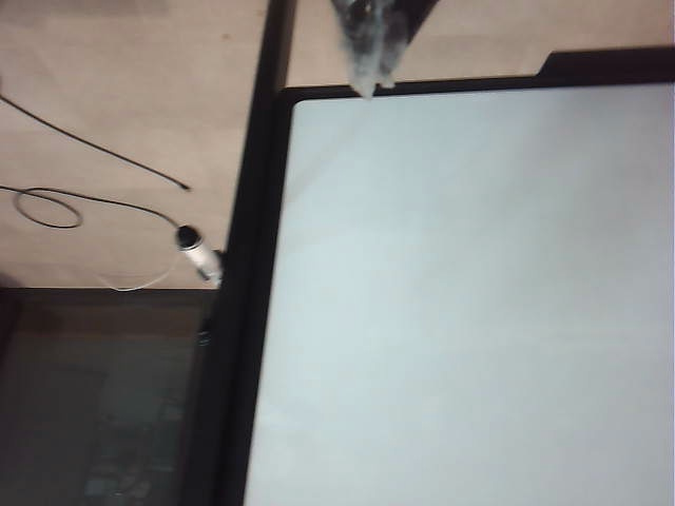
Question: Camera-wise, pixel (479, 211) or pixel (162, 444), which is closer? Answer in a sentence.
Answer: Weighing pixel (479, 211) against pixel (162, 444) for camera distance, the nearer is pixel (479, 211).

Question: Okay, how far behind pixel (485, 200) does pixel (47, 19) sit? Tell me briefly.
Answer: The extra depth of pixel (47, 19) over pixel (485, 200) is 79.1 centimeters.

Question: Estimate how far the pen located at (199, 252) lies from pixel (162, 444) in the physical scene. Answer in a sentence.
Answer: The distance separating pixel (162, 444) and the pen located at (199, 252) is roughly 227.7 centimeters.

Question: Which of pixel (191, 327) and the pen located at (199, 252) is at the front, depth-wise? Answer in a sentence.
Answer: From the camera's viewpoint, the closer of pixel (191, 327) and the pen located at (199, 252) is the pen located at (199, 252).

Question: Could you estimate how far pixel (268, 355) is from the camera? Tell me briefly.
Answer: The distance between the lens and pixel (268, 355) is 32.5 centimeters.

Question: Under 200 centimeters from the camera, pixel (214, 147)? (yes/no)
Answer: Yes.

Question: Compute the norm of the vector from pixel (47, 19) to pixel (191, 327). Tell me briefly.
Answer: From pixel (47, 19) to pixel (191, 327) it is 169.7 centimeters.

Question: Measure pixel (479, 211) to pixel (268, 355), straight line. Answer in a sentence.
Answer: In the real scene, pixel (479, 211) and pixel (268, 355) are separated by 18.7 centimeters, point to point.

